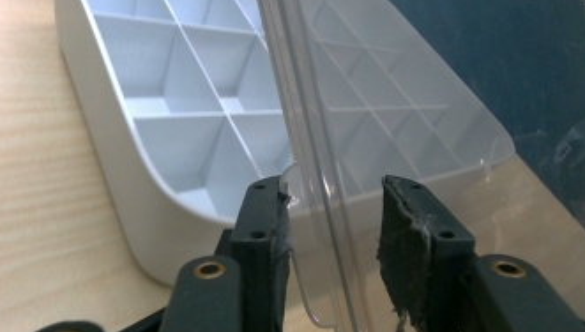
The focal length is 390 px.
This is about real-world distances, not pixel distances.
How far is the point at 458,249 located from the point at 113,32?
9.12 inches

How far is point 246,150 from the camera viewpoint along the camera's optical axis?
20.6 cm

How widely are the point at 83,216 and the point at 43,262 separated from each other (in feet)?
0.099

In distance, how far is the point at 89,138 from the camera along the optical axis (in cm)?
23.4

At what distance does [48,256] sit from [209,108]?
112mm

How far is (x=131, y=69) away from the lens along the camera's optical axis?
0.258m

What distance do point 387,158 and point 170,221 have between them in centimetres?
9.3

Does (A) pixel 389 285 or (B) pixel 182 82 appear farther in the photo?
(B) pixel 182 82

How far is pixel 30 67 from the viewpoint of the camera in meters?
0.246

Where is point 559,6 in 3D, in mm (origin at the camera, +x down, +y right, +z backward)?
(-107, 178, -253)

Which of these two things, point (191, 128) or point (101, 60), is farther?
point (191, 128)

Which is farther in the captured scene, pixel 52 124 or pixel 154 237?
pixel 52 124

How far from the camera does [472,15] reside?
0.702 ft

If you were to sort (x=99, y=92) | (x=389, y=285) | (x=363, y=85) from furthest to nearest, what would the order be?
(x=99, y=92) → (x=363, y=85) → (x=389, y=285)

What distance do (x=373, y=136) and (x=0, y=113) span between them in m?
0.205

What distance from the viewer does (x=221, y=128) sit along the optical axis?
218 mm

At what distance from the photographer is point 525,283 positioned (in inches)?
2.51

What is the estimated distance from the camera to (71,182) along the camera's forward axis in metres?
0.211

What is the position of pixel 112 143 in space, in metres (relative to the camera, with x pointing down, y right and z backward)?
(-0.010, -0.086, -0.186)

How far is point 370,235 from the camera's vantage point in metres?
0.116

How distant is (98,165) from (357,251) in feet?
0.582

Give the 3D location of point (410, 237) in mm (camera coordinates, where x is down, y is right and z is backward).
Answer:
(16, 26, -83)

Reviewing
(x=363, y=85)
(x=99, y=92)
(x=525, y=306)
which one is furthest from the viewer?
(x=99, y=92)
